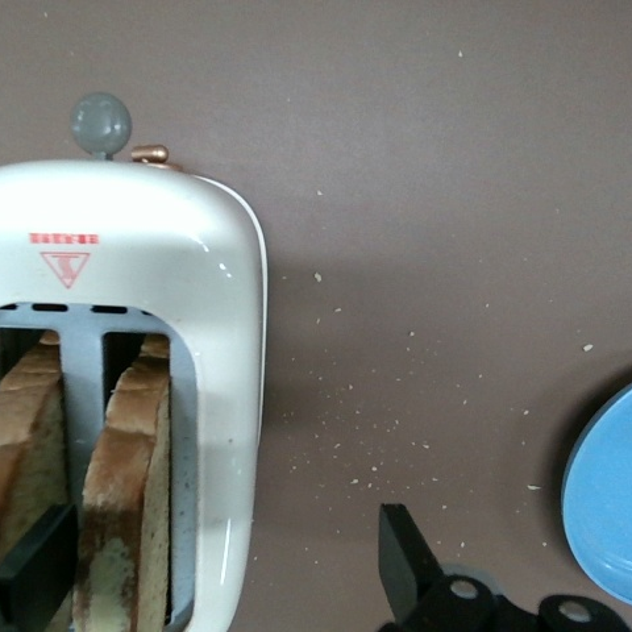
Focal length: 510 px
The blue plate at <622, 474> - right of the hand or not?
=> yes
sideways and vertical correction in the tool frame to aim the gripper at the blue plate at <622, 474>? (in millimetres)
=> right 271 millimetres, down 66 millimetres
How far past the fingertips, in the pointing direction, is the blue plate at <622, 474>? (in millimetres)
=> 198 millimetres
